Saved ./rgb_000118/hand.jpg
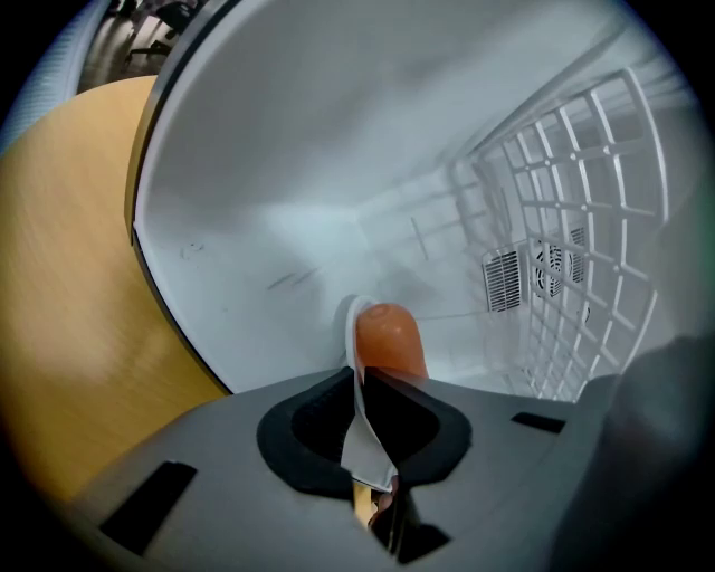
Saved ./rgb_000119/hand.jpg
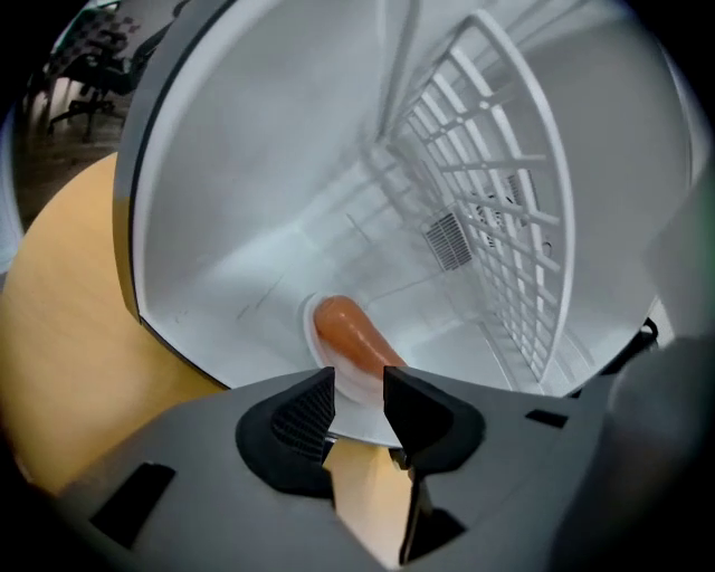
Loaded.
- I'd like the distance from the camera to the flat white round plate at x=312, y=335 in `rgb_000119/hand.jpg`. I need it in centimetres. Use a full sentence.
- The camera's distance to the flat white round plate at x=312, y=335 in `rgb_000119/hand.jpg` comes out to 15.1 centimeters.
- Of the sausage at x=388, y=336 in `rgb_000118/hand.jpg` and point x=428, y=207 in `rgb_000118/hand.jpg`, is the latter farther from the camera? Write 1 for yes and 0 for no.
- 1
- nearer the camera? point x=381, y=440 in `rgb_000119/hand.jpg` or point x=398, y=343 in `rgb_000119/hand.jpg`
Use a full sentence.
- Between point x=398, y=343 in `rgb_000119/hand.jpg` and point x=381, y=440 in `rgb_000119/hand.jpg`, the nearer to the camera turns out to be point x=381, y=440 in `rgb_000119/hand.jpg`.
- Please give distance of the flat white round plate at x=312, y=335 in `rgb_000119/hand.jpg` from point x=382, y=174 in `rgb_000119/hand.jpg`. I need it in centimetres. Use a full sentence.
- The segment joining the flat white round plate at x=312, y=335 in `rgb_000119/hand.jpg` and point x=382, y=174 in `rgb_000119/hand.jpg` has a length of 20.7 centimeters.
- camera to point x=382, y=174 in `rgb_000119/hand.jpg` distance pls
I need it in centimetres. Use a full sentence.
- The photo places point x=382, y=174 in `rgb_000119/hand.jpg` at a depth of 19.2 centimeters.
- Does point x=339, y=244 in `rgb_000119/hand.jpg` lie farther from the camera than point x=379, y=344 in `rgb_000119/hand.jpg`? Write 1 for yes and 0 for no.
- 1
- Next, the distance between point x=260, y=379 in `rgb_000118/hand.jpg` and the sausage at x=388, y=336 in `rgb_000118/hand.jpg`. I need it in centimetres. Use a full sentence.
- In the real scene, point x=260, y=379 in `rgb_000118/hand.jpg` and the sausage at x=388, y=336 in `rgb_000118/hand.jpg` are separated by 8.4 centimeters, point to point.
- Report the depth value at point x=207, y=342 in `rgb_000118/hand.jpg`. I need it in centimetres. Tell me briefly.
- Point x=207, y=342 in `rgb_000118/hand.jpg` appears at a camera distance of 5.3 centimeters.
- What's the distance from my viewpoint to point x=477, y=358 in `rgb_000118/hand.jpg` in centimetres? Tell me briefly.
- From the lens, point x=477, y=358 in `rgb_000118/hand.jpg` is about 25.6 centimeters away.
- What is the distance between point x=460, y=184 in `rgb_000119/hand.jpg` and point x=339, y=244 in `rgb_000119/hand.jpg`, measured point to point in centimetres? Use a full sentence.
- The Euclidean distance from point x=460, y=184 in `rgb_000119/hand.jpg` to point x=339, y=244 in `rgb_000119/hand.jpg` measures 17.6 centimeters.
